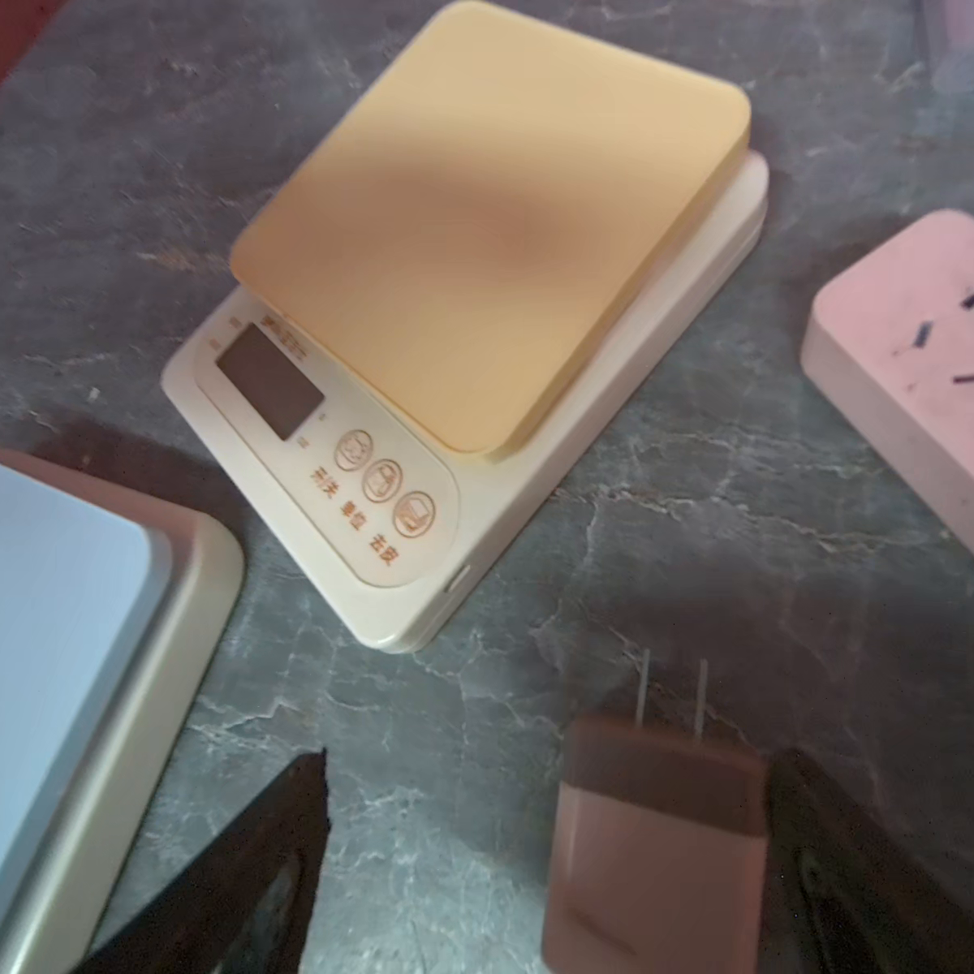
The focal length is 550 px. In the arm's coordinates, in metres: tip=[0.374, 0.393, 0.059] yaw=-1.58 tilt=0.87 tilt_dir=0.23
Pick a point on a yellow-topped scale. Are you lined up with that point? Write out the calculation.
Yellow-topped scale: at (487, 227)
Where the gripper would land if it went straight down: (573, 774)
Error right in the image ~ -0.021 m
Error up in the image ~ 0.135 m
Image right, in the arm's axes = (cos(yaw), sin(yaw)) = (cos(-1.58), sin(-1.58)) = (-0.009, -1.000)
Image up, in the arm's axes = (-sin(yaw), cos(yaw)) = (1.000, -0.009)
Move = error right * image right + error up * image up = -0.021 * (-0.009, -1.000) + 0.135 * (1.000, -0.009) = (0.135, 0.020) m
Target = tip + move = (0.374, 0.393) + (0.135, 0.020) = (0.509, 0.413) m
Length of the move = sqrt(0.135**2 + 0.020**2) = 0.136 m
Lined up (within 0.02 m)? 0.136 >= 0.02, so no
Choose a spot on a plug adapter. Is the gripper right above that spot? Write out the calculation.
Plug adapter: at (653, 852)
Where the gripper would land if it went straight down: (573, 774)
Error right in the image ~ 0.017 m
Error up in the image ~ -0.013 m
Image right, in the arm's axes = (cos(yaw), sin(yaw)) = (cos(-1.58), sin(-1.58)) = (-0.009, -1.000)
Image up, in the arm's axes = (-sin(yaw), cos(yaw)) = (1.000, -0.009)
Move = error right * image right + error up * image up = 0.017 * (-0.009, -1.000) + (-0.013) * (1.000, -0.009) = (-0.013, -0.017) m
Target = tip + move = (0.374, 0.393) + (-0.013, -0.017) = (0.361, 0.376) m
Length of the move = sqrt((-0.013)**2 + (-0.017)**2) = 0.021 m
Lined up (within 0.02 m)? 0.021 >= 0.02, so no
